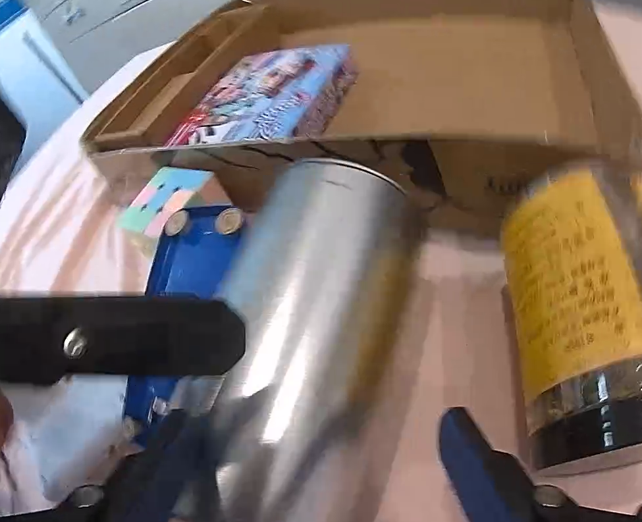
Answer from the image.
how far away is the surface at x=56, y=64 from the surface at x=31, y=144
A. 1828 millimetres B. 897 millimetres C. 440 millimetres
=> C
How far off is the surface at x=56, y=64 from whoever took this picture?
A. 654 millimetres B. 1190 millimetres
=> B
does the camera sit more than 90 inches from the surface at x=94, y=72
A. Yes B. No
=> B
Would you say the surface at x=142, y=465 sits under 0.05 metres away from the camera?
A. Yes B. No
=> B
